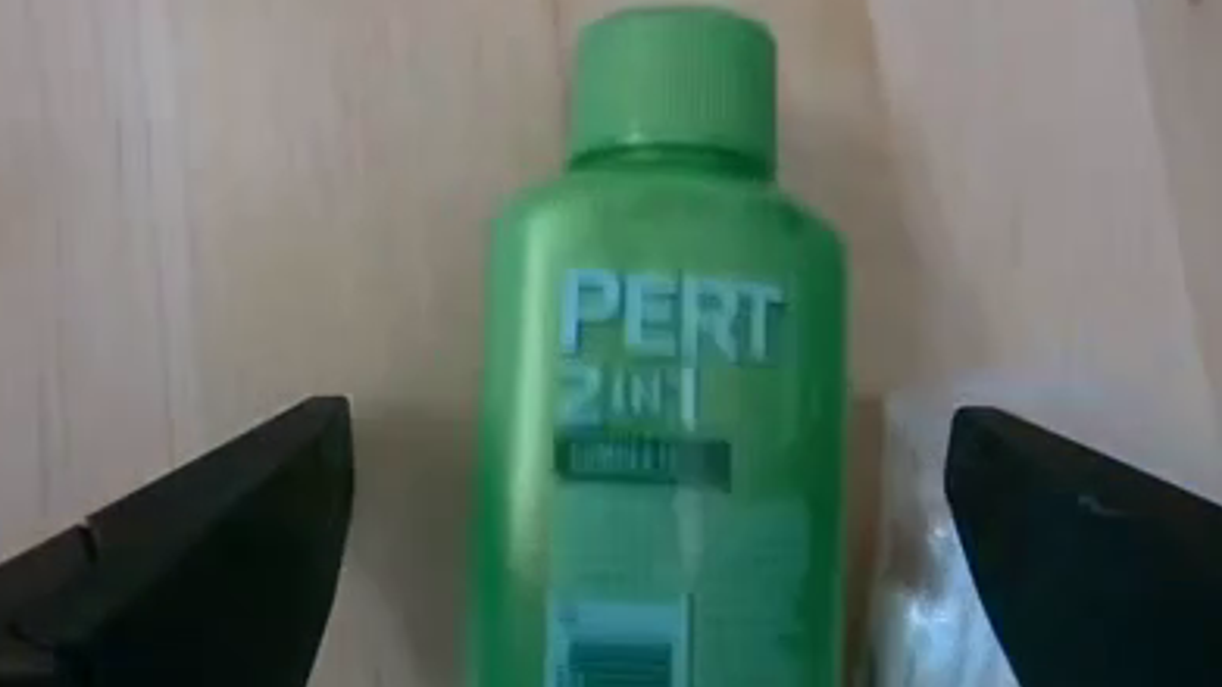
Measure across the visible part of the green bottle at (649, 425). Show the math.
Real span ≈ 3.5 cm
Edge pixels: (482, 423), (842, 429)
Span in pixels = √((842 − 482)² + (429 − 423)²) = 360 px
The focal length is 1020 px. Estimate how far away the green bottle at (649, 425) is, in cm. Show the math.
Depth = focal length × real span / span in pixels = 1020 × 3.5 / 360 = 9.9 cm
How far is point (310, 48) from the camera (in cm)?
11.5
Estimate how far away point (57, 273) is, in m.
0.10
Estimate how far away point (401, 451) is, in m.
0.11
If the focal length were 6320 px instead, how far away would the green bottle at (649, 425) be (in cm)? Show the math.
Depth = focal length × real span / span in pixels = 6320 × 3.5 / 360 = 61.4 cm
